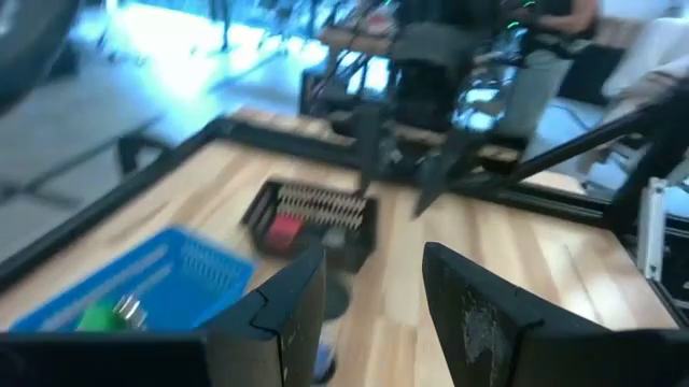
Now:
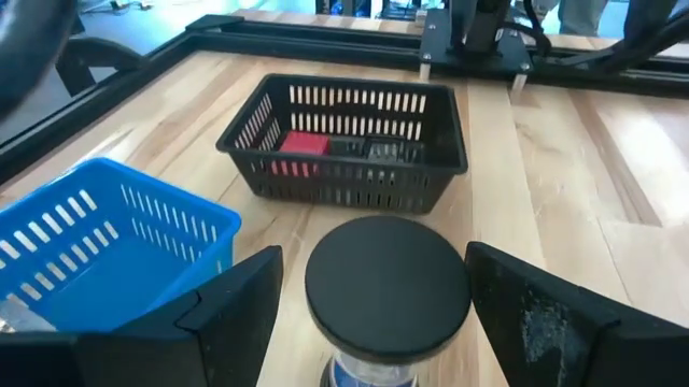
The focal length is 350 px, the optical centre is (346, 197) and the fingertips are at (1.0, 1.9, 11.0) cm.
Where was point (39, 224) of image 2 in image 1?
[139, 263]
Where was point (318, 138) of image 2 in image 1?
[295, 220]
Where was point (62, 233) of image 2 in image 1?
[147, 269]
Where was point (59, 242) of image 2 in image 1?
[144, 274]
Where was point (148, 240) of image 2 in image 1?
[197, 274]
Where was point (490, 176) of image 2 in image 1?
[400, 252]
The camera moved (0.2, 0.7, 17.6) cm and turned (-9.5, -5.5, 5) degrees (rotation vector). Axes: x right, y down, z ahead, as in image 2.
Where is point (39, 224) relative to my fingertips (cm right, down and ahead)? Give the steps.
In image 1: (139, 263)
Lens distortion: small
With the camera's turn undone = (139, 263) rotated by (9.5, 5.5, -5) degrees = (189, 218)
Disparity in x = 189 - 39 = 150 px
Pixels from centre = 189 - 346 = -157 px
Depth = (focal length * move right - pixels from centre * move ahead) / disparity = (350 * 0.2 - (-157) * 17.6) / 150 = (70 - (-2763.2)) / 150 = 2833.2 / 150 = 18.9 cm
Right of the camera ≈ -16.9 cm
Down from the camera ≈ 1.5 cm
Offset = (right, down, depth) - fingertips = (-16.9, 1.5, 18.9) - (1.0, 1.9, 11.0) = (-17.9, -0.4, 7.9) cm
Would closing now pinch that exact spot? no
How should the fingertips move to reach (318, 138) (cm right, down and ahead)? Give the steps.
In image 1: (295, 220)
Lens distortion: small
With the camera's turn undone = (295, 220) rotated by (9.5, 5.5, -5) degrees = (329, 165)
Disparity in y = 165 - 138 = 27 px
Pixels from centre = 165 - 197 = -32 px
Depth = (focal length * move down - pixels from centre * move ahead) / disparity = (350 * 0.7 - (-32) * 17.6) / 27 = (245 - (-563.2)) / 27 = 808.2 / 27 = 29.9 cm
Right of the camera = (x - centre x) * depth / focal length = (318 - 346) * 29.9 / 350 = -2.4 cm
Down from the camera = (y - centre y) * depth / focal length = (138 - 197) * 29.9 / 350 = -5.0 cm
Offset = (right, down, depth) - fingertips = (-2.4, -5.0, 29.9) - (1.0, 1.9, 11.0) = (-3.4, -6.9, 18.9) cm
Would closing now pinch that exact spot? no
